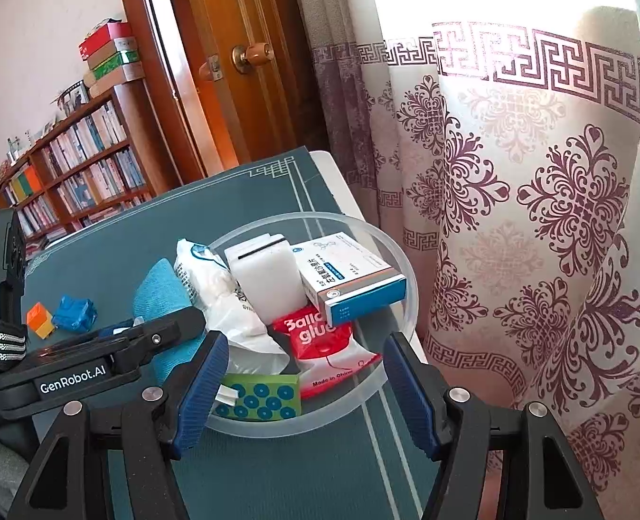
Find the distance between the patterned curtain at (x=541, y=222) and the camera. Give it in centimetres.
~21.6 cm
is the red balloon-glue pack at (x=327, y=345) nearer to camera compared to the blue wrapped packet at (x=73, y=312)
Yes
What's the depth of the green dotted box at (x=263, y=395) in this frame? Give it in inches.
~6.3 in
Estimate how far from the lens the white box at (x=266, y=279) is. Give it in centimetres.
~20.9 cm
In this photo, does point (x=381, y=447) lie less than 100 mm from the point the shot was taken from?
No
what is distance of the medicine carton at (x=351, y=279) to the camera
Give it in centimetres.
~20.4 cm
